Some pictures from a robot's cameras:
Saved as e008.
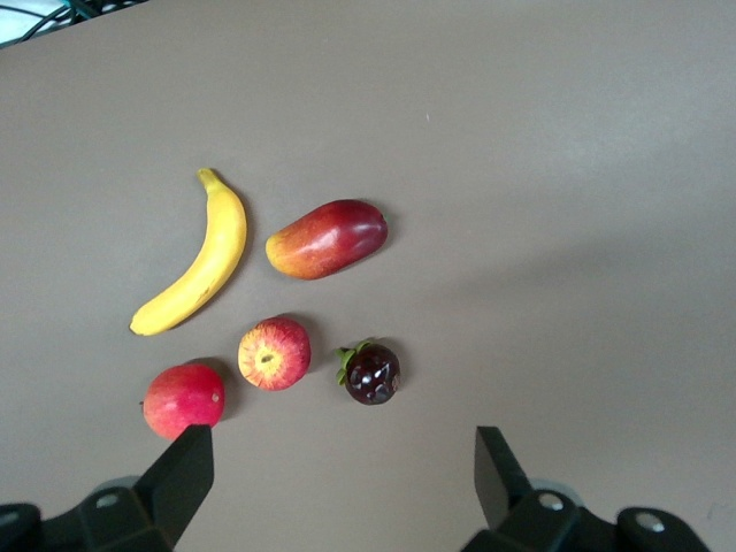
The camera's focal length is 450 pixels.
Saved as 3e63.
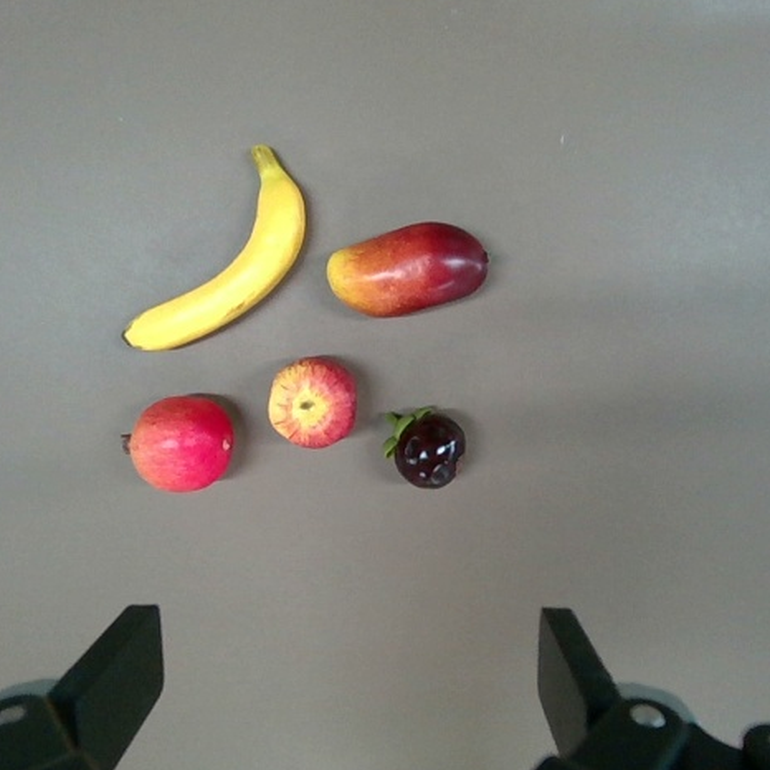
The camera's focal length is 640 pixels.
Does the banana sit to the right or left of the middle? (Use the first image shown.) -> left
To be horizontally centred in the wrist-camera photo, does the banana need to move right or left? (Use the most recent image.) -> right
